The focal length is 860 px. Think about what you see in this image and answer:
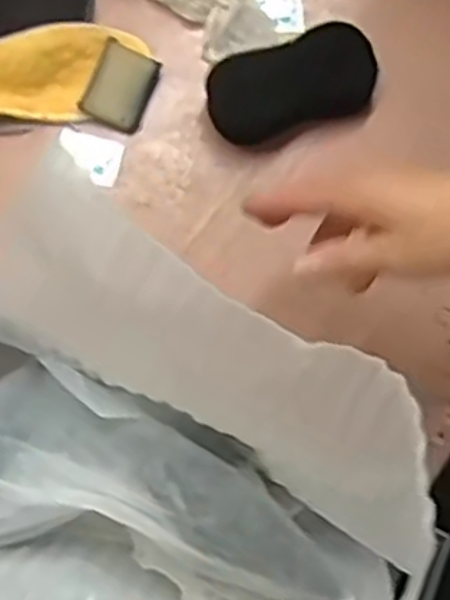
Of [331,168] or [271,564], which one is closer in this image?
[271,564]

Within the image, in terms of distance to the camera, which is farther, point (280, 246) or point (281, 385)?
point (280, 246)

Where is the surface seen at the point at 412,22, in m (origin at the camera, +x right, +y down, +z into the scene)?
(0.146, -0.216, 0.659)

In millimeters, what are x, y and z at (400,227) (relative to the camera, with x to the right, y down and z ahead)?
(89, -38, 444)

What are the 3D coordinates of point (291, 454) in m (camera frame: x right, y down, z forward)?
(0.032, 0.075, 0.443)

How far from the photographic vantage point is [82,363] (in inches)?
19.32

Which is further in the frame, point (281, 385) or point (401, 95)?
point (401, 95)

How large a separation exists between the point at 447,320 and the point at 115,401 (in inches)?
9.67

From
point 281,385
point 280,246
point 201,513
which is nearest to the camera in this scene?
point 281,385

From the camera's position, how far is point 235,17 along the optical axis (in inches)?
25.03

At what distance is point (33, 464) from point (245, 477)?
0.389 ft

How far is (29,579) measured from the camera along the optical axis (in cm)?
48.8

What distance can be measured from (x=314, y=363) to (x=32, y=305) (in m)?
0.17

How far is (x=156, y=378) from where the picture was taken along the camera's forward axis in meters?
0.46

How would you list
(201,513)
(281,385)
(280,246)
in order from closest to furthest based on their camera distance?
(281,385) < (201,513) < (280,246)

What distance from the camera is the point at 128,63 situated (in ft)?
2.03

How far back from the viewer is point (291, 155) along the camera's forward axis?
0.63 metres

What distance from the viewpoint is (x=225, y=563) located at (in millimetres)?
485

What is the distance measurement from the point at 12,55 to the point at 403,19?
30.3cm

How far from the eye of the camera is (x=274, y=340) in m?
0.38

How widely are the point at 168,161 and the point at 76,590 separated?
0.29 metres

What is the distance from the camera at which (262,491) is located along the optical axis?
19.58 inches

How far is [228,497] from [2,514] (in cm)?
12.4
